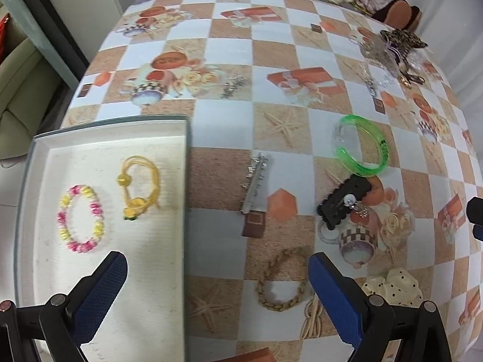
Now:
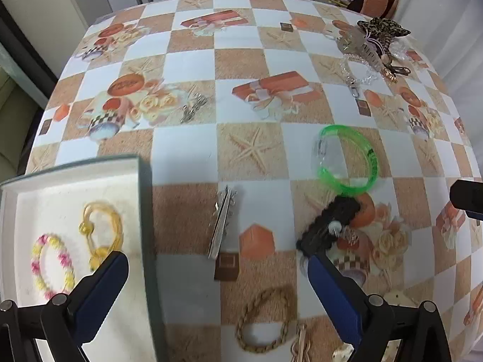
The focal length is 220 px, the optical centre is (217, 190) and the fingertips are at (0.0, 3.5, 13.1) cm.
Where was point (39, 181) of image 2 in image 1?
[76, 136]
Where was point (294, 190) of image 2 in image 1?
[316, 164]
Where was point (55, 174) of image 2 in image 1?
[96, 129]
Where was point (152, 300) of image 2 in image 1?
[183, 251]
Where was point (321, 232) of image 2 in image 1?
[337, 202]
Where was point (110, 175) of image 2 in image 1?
[153, 134]
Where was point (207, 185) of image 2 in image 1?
[242, 152]
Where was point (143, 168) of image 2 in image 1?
[188, 129]
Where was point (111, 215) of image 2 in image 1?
[151, 170]
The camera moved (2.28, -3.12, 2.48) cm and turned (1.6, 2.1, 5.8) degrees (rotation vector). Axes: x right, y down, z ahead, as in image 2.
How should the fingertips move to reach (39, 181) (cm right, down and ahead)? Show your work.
In image 1: (76, 136)
Lens distortion: too large to triangulate
Depth ≈ 18.9 cm
Right of the camera ≈ -20.3 cm
Down from the camera ≈ -1.0 cm
From the fingertips = (right, down, depth) - fingertips = (-20.3, -1.0, 18.9) - (0.0, 3.5, 13.1) = (-20.3, -4.5, 5.8) cm
Would closing now pinch that exact spot? no
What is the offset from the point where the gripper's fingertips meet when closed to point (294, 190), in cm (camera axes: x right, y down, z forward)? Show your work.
In image 1: (316, 164)
Lens distortion: too large to triangulate
Depth ≈ 19.4 cm
Right of the camera ≈ 7.1 cm
Down from the camera ≈ 0.0 cm
From the fingertips = (right, down, depth) - fingertips = (7.1, 0.0, 19.4) - (0.0, 3.5, 13.1) = (7.1, -3.5, 6.3) cm
Would closing now pinch that exact spot? no
